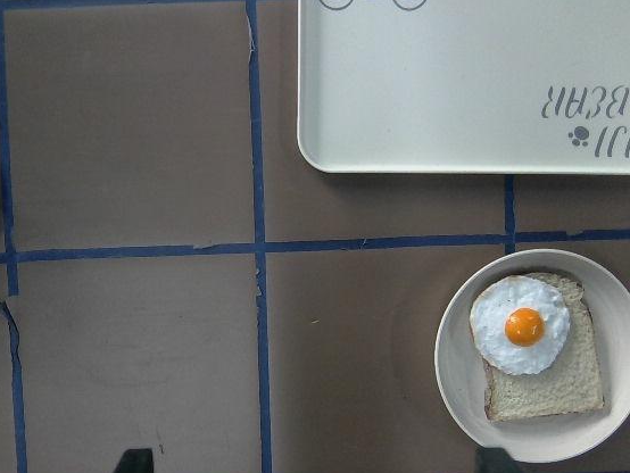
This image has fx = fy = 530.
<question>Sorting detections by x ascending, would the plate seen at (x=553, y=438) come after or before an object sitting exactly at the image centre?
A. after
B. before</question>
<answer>A</answer>
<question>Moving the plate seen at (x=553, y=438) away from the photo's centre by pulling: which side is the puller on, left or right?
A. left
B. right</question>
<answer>B</answer>
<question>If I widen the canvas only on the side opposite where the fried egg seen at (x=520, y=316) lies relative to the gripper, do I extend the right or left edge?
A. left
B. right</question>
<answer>A</answer>
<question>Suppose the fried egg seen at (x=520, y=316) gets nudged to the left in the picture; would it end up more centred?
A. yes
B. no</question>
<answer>A</answer>
